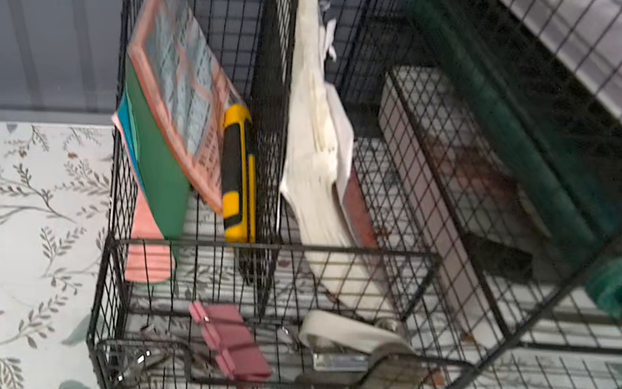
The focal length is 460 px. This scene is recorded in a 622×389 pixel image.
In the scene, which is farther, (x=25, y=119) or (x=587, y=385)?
(x=25, y=119)

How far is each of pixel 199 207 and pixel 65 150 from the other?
0.136 m

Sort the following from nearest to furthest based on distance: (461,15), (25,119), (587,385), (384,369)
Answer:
(384,369) < (461,15) < (587,385) < (25,119)

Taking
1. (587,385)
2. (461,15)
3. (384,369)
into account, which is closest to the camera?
(384,369)

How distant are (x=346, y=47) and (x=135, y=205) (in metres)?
0.270

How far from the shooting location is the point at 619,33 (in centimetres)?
25.6

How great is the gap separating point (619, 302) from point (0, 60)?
0.476 meters

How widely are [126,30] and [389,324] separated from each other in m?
0.216

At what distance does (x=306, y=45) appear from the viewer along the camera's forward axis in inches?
11.30

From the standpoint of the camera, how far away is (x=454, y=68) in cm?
36.7

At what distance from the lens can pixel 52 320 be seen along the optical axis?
0.262 meters

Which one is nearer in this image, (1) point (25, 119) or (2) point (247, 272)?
(2) point (247, 272)

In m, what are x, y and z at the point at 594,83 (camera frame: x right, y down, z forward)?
(0.124, -0.045, 0.262)

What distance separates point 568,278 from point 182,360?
0.193 m

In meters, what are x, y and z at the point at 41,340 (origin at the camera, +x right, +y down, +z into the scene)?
(-0.171, 0.086, 0.250)

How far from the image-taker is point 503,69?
0.877 feet

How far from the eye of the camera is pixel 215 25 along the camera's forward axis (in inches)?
16.29

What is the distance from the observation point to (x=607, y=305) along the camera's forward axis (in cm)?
24.9

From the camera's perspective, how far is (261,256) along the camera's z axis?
1.081ft

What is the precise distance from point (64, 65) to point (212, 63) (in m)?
0.142

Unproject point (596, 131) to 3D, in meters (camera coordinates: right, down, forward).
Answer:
(0.119, -0.023, 0.248)

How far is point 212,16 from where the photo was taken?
1.336 feet

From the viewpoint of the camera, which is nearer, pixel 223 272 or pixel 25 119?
pixel 223 272
